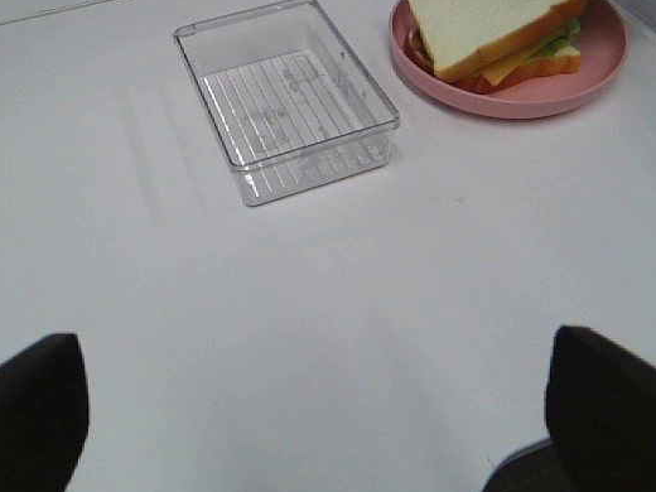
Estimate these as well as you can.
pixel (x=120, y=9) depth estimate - 64.5 cm
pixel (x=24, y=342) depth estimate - 40.8 cm
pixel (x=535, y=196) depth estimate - 47.6 cm
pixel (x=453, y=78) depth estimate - 52.0 cm
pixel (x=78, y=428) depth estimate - 11.8 cm
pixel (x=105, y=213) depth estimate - 47.4 cm
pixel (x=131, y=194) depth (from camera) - 48.5 cm
